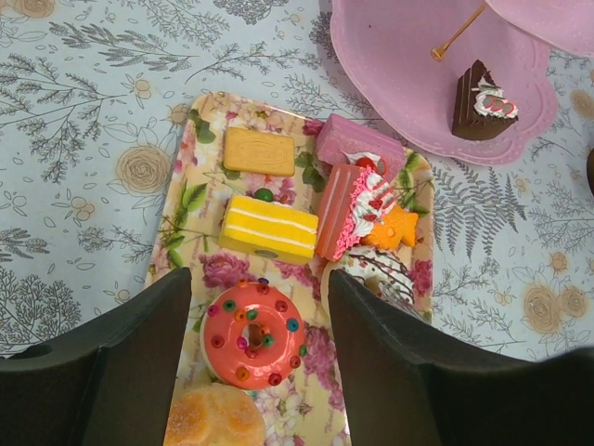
[INFO] the floral tray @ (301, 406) left/right of gripper: Right
[INFO] TCP lateral offset to the red doughnut: 0.5 centimeters left
[INFO] the yellow cake @ (268, 231) vs the chocolate cake @ (484, 111) closer to fingers: The yellow cake
